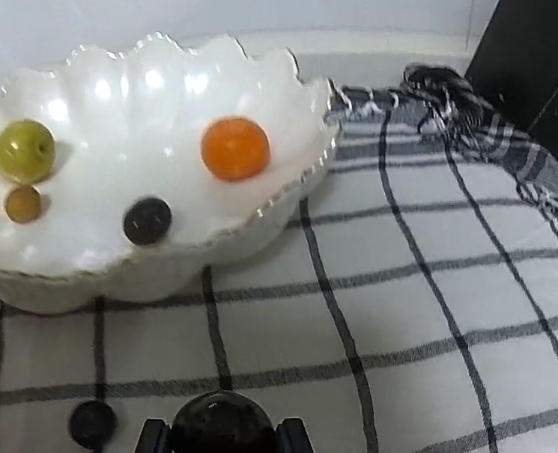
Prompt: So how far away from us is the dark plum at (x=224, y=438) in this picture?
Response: Approximately 108 millimeters.

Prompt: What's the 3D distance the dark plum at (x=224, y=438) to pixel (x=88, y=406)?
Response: Approximately 104 millimeters.

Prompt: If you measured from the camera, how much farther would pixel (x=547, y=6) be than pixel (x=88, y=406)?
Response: Pixel (x=547, y=6) is farther by 117 millimeters.

